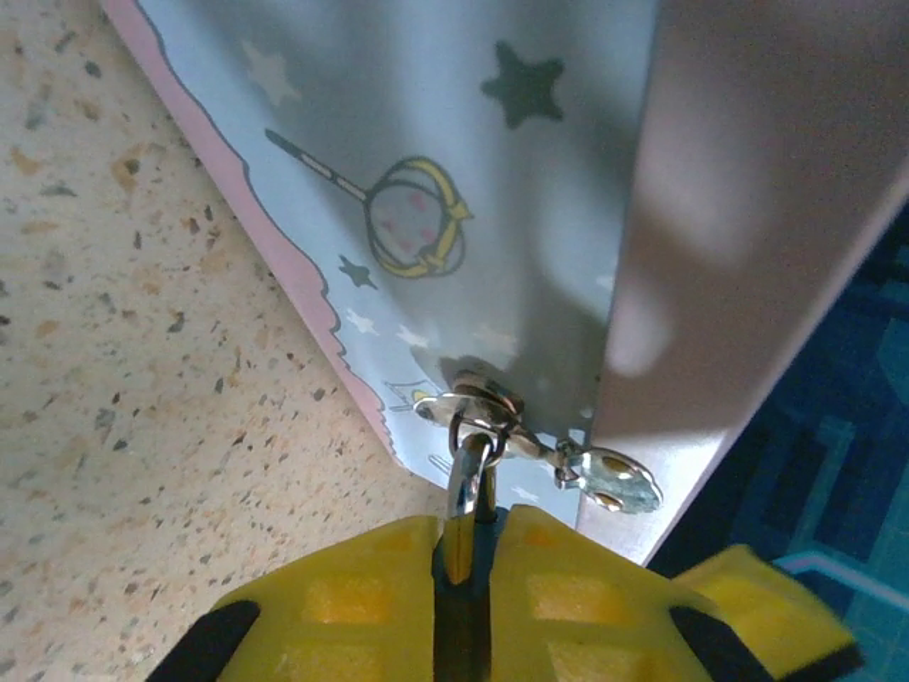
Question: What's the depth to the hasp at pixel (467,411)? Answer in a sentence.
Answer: It's roughly 4.1 inches from the lens.

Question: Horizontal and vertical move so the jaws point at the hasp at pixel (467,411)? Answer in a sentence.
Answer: Move 0.0 inches right and 0.6 inches up to align with the hasp at pixel (467,411).

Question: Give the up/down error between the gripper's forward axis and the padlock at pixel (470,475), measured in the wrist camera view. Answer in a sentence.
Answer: Go 0.5 inches up.

